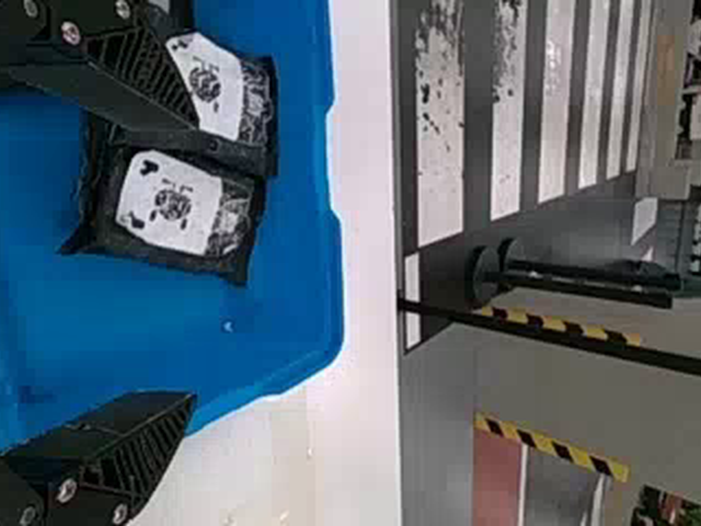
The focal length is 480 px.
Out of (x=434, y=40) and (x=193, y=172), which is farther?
(x=434, y=40)

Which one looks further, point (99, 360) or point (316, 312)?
point (316, 312)

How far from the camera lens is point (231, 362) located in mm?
357

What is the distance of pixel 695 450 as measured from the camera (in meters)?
1.99

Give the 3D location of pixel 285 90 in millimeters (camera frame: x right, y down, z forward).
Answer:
(-47, -127, 351)

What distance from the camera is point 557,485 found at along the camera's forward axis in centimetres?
438.8

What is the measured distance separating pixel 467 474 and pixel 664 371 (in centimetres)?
127.2

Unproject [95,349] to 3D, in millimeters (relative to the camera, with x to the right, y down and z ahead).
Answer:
(-168, 57, 319)

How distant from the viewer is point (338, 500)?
0.54 meters

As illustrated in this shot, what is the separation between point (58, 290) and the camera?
0.30 meters

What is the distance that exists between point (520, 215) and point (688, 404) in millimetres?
1344

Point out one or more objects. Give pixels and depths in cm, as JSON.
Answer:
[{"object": "black packets", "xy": [174, 202], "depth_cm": 30.4}]

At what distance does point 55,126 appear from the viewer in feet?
0.93

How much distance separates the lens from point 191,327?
371mm

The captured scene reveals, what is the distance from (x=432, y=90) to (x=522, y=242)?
1.40 meters

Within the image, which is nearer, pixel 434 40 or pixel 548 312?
pixel 434 40

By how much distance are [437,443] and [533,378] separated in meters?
0.60

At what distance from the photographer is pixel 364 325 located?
1.761 feet
